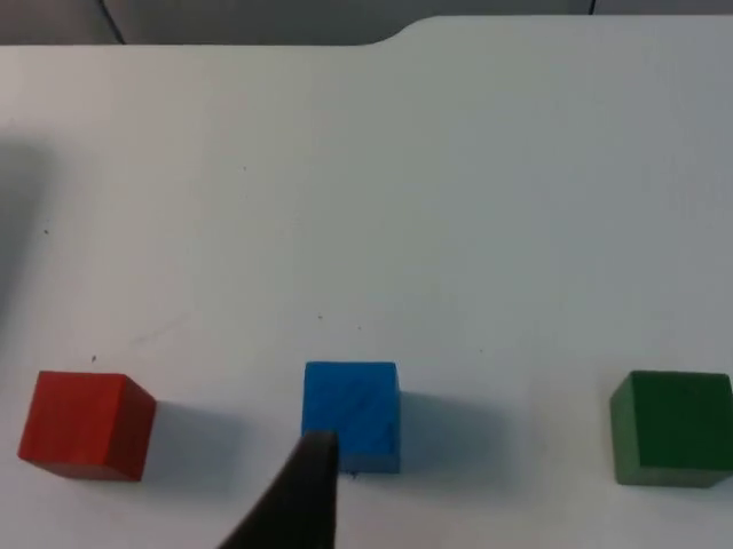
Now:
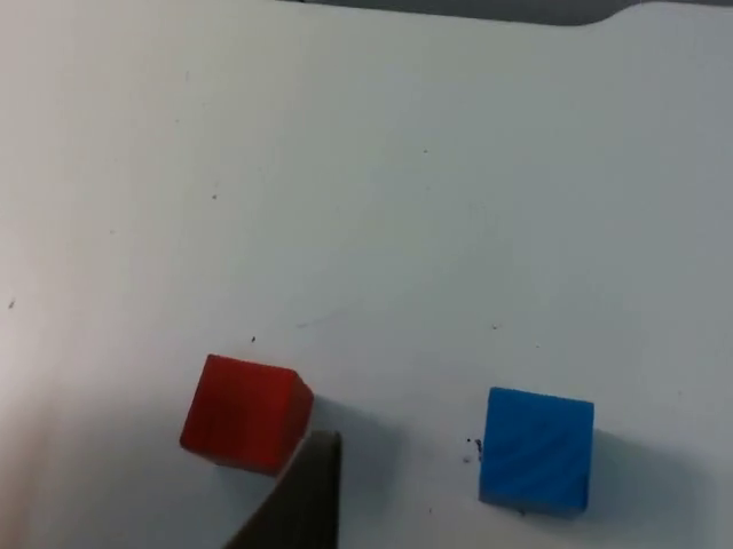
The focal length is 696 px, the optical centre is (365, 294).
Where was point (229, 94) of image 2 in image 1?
[57, 135]
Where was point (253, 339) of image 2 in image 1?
[94, 357]
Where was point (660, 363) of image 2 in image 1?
[462, 326]
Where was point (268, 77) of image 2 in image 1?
[94, 115]
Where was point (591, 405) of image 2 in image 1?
[393, 364]
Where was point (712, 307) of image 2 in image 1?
[501, 273]
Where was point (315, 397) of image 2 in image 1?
[158, 402]
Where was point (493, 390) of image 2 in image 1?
[308, 364]
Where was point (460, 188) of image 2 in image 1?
[281, 197]
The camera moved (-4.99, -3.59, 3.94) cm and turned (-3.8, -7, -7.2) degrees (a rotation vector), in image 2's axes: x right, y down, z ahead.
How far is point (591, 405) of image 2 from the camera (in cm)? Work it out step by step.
Same point in image 1: (393, 364)
Lens distortion: small
With the camera's turn undone = (393, 364) rotated by (3.8, 7, 7.2) degrees = (472, 327)
Disparity in x = 472 - 591 = -119 px
Pixels from centre = 472 - 365 = 107 px
Depth = (focal length × move right - pixels from centre × move ahead) / disparity = (696 × (-4.99) - 107 × 3.94) / (-119) = (-3473.04 - 421.58) / (-119) = -3894.62 / (-119) = 32.7 cm
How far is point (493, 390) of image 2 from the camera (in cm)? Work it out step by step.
Same point in image 1: (308, 364)
Lens distortion: small
With the camera's turn undone = (308, 364) rotated by (3.8, 7, 7.2) degrees = (388, 315)
Disparity in x = 388 - 493 = -105 px
Pixels from centre = 388 - 365 = 23 px
Depth = (focal length × move right - pixels from centre × move ahead) / disparity = (696 × (-4.99) - 23 × 3.94) / (-105) = (-3473.04 - 90.62) / (-105) = -3563.66 / (-105) = 33.9 cm
